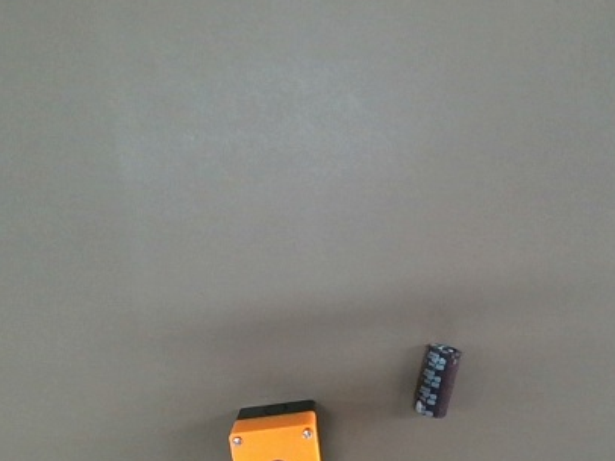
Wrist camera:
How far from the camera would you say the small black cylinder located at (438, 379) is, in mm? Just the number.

519

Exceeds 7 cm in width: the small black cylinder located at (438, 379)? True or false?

False.

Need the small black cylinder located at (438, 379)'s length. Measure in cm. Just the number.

6.7

